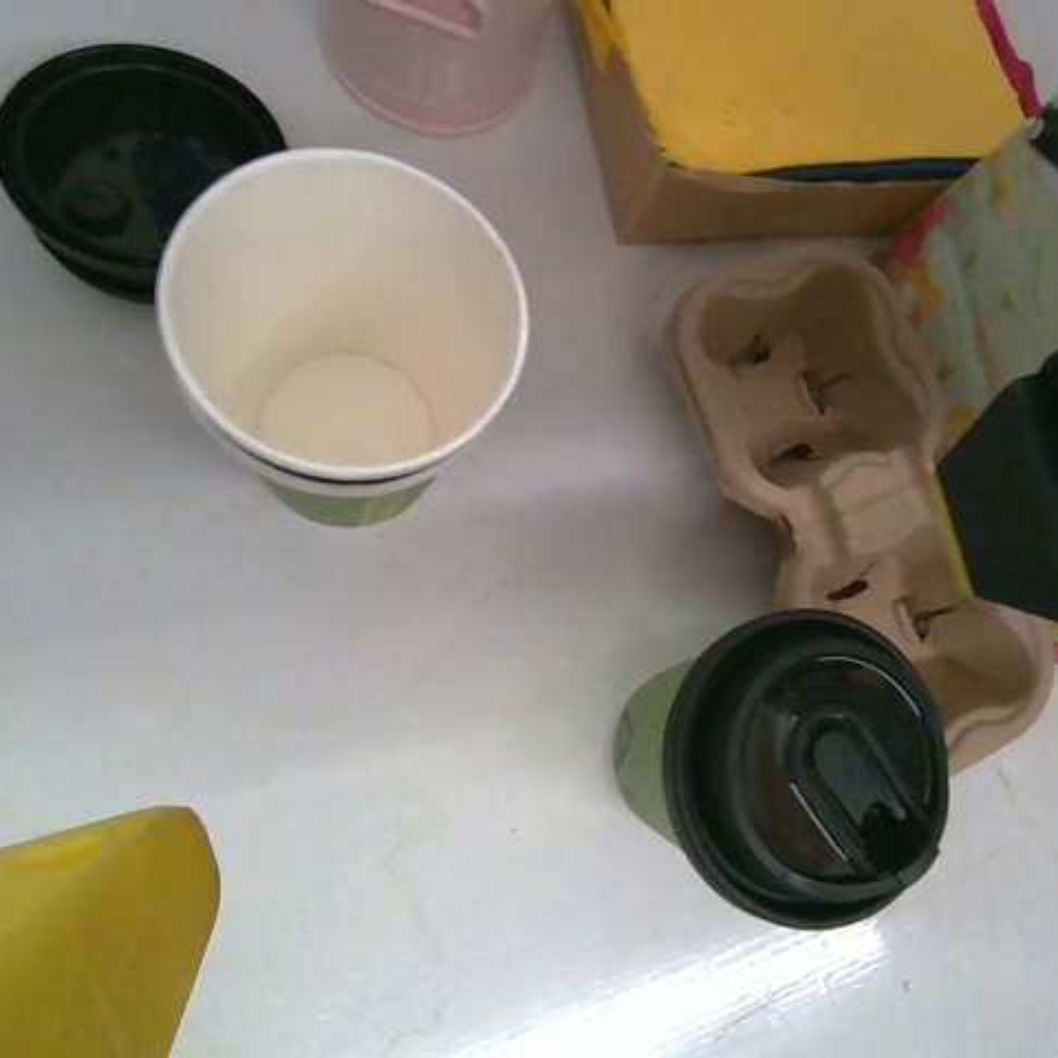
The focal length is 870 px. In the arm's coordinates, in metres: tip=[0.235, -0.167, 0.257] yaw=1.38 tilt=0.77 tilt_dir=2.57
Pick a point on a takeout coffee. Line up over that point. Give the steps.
Takeout coffee: pixel (807, 765)
Where the gripper would land: (421, 782)
Gap right in the image ≈ 0.089 m
Gap up in the image ≈ 0.006 m
Image right, in the arm's axes = (cos(yaw), sin(yaw)) = (cos(1.38), sin(1.38)) = (0.190, 0.982)
Image up, in the arm's axes = (-sin(yaw), cos(yaw)) = (-0.982, 0.190)
Move = gap right × image right + gap up × image up = 0.089 × (0.190, 0.982) + 0.006 × (-0.982, 0.190) = (0.011, 0.089) m
New position = tip + move = (0.235, -0.167) + (0.011, 0.089) = (0.246, -0.078) m
Length of the move = √(0.011² + 0.089²) = 0.090 m
Lined up to begin with (within 0.02 m)? 0.090 ≥ 0.02, so no
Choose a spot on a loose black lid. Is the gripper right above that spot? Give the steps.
Loose black lid: pixel (113, 155)
Where the gripper would land: (421, 782)
Gap right in the image ≈ -0.122 m
Gap up in the image ≈ 0.217 m
Image right, in the arm's axes = (cos(yaw), sin(yaw)) = (cos(1.38), sin(1.38)) = (0.190, 0.982)
Image up, in the arm's axes = (-sin(yaw), cos(yaw)) = (-0.982, 0.190)
Move = gap right × image right + gap up × image up = -0.122 × (0.190, 0.982) + 0.217 × (-0.982, 0.190) = (-0.236, -0.079) m
New position = tip + move = (0.235, -0.167) + (-0.236, -0.079) = (-0.001, -0.246) m
Length of the move = √((-0.236)² + (-0.079)²) = 0.249 m
Lined up (within 0.02 m)? 0.249 ≥ 0.02, so no
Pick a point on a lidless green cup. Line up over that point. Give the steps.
Lidless green cup: pixel (344, 331)
Where the gripper would land: (421, 782)
Gap right in the image ≈ -0.039 m
Gap up in the image ≈ 0.152 m
Image right, in the arm's axes = (cos(yaw), sin(yaw)) = (cos(1.38), sin(1.38)) = (0.190, 0.982)
Image up, in the arm's axes = (-sin(yaw), cos(yaw)) = (-0.982, 0.190)
Move = gap right × image right + gap up × image up = -0.039 × (0.190, 0.982) + 0.152 × (-0.982, 0.190) = (-0.157, -0.009) m
New position = tip + move = (0.235, -0.167) + (-0.157, -0.009) = (0.078, -0.176) m
Length of the move = √((-0.157)² + (-0.009)²) = 0.157 m
Lined up to begin with (within 0.02 m)? 0.157 ≥ 0.02, so no
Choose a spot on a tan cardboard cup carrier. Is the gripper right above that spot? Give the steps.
Tan cardboard cup carrier: pixel (851, 497)
Where the gripper would land: (421, 782)
Gap right in the image ≈ 0.151 m
Gap up in the image ≈ 0.105 m
Image right, in the arm's axes = (cos(yaw), sin(yaw)) = (cos(1.38), sin(1.38)) = (0.190, 0.982)
Image up, in the arm's axes = (-sin(yaw), cos(yaw)) = (-0.982, 0.190)
Move = gap right × image right + gap up × image up = 0.151 × (0.190, 0.982) + 0.105 × (-0.982, 0.190) = (-0.074, 0.168) m
New position = tip + move = (0.235, -0.167) + (-0.074, 0.168) = (0.161, 0.001) m
Length of the move = √((-0.074)² + 0.168²) = 0.184 m
Lined up (within 0.02 m)? 0.184 ≥ 0.02, so no
